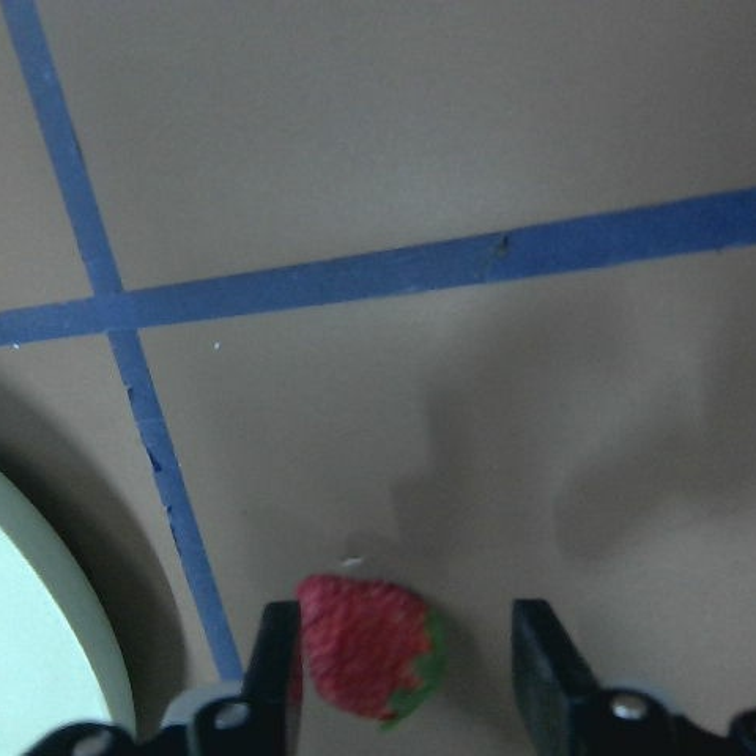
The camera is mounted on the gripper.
Determine how far the end effector tips are from the strawberry seen at <370, 630>. In inches, please. Return JSON.
=> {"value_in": 0.6}
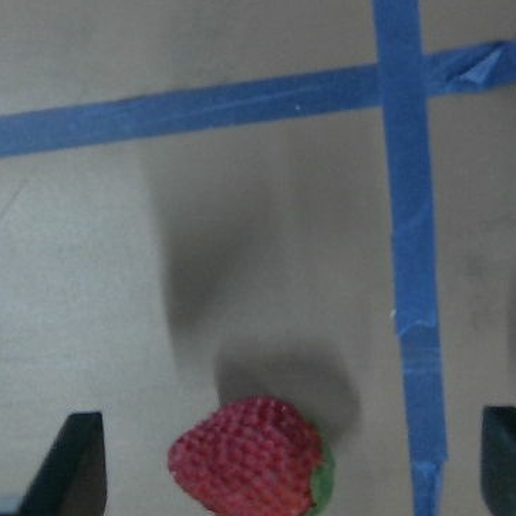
Determine how far the end effector tips are from the strawberry seen at <255, 462>. In inches, please. Return JSON.
=> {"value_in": 0.5}
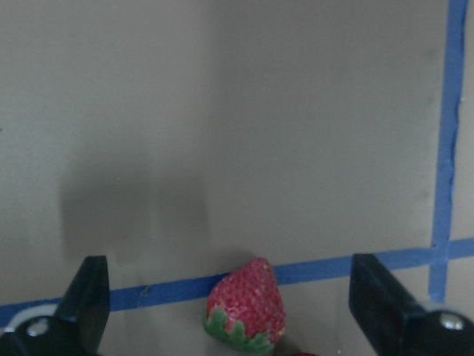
Determine how far the end effector tips are from the strawberry seen at <243, 316>. In inches, please. Return JSON.
=> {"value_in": 0.7}
